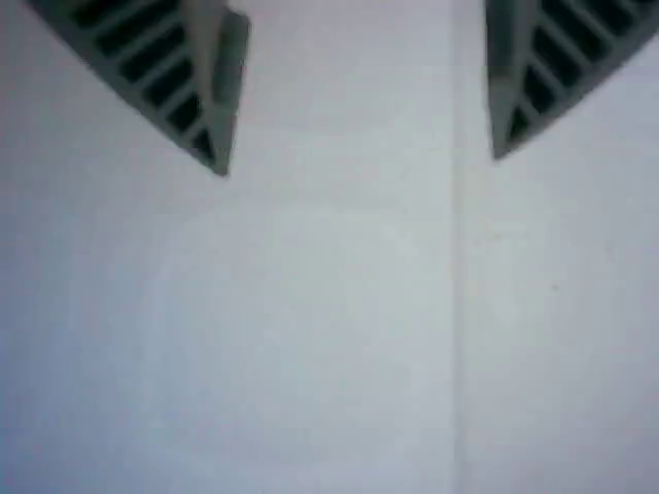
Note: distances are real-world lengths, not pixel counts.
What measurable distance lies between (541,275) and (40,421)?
265mm

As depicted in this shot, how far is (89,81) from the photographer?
0.666ft

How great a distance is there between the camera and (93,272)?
225 mm

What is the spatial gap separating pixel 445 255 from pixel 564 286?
57 millimetres

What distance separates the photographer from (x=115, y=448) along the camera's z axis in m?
0.249

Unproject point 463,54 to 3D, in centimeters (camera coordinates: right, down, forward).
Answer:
(5.6, -8.0, 19.4)

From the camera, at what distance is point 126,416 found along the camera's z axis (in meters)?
0.244

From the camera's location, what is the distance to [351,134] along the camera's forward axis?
204 mm

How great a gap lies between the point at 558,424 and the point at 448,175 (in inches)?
5.49

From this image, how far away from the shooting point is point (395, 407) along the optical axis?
236 millimetres

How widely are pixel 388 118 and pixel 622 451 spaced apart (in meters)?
0.206

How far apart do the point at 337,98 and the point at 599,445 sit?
0.216 meters

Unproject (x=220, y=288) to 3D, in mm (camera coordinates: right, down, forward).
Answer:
(-52, 20, 224)

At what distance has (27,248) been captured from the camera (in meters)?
0.223

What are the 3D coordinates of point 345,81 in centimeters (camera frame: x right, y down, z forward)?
(0.7, -7.0, 19.8)

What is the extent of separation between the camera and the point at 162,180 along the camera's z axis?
212 millimetres

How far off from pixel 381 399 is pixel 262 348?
0.066m

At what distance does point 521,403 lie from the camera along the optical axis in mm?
233
